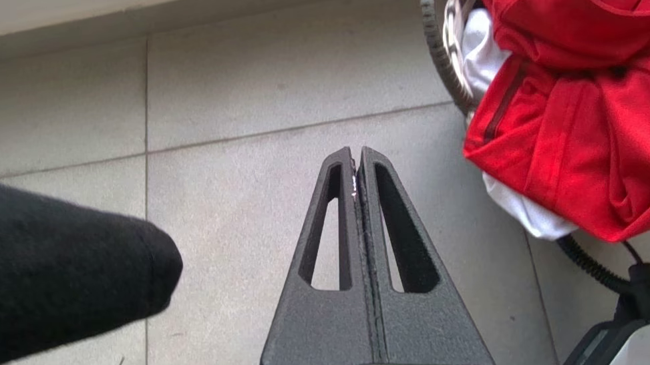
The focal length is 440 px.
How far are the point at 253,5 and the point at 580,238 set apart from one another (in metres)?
0.665

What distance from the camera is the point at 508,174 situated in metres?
0.341

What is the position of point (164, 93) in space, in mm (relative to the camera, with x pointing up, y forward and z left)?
(169, 802, 303)

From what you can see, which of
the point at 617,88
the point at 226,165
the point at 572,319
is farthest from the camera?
the point at 226,165

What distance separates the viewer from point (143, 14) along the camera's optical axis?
781mm

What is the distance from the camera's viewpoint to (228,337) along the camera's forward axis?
0.680 m

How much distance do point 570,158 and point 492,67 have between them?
0.110m

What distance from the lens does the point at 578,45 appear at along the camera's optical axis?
31.6cm

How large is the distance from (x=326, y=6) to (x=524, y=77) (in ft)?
1.725

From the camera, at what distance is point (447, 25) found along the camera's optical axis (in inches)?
15.56

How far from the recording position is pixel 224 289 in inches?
27.52

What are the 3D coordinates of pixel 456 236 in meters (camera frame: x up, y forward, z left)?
(-0.082, 0.671, -0.199)

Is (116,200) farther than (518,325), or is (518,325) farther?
(116,200)

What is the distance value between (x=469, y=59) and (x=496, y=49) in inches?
0.96

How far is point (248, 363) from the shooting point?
0.665m

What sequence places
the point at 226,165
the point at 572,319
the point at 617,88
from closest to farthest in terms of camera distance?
the point at 617,88, the point at 572,319, the point at 226,165

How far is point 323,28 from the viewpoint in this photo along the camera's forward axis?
791 mm

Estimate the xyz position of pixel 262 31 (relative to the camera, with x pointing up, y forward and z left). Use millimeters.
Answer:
(283, 805, 120)

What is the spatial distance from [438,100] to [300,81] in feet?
0.790

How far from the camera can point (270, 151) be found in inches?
29.41

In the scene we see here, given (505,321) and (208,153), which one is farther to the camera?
(208,153)

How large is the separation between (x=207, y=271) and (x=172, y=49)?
16.87 inches
